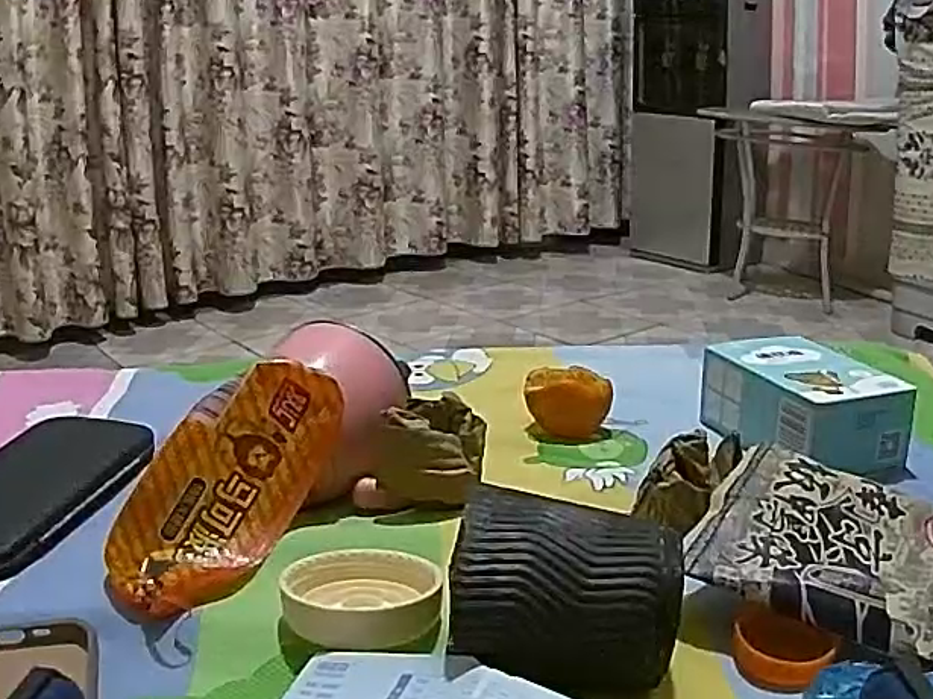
Query: Toward which side of the image, left or right, must the black case near (x=8, y=507) move to be horizontally centred?
Result: Right
Query: Look at the black case near (x=8, y=507): is the black ribbed cup to its left or its right in the photo?
Result: Right
Query: Picture-wise, is the black ribbed cup up or down from the orange snack bag near (x=226, y=479)?
Result: Down
Query: To get to the orange snack bag near (x=226, y=479), must the black case near (x=8, y=507) move right or left in the picture?
Result: Right
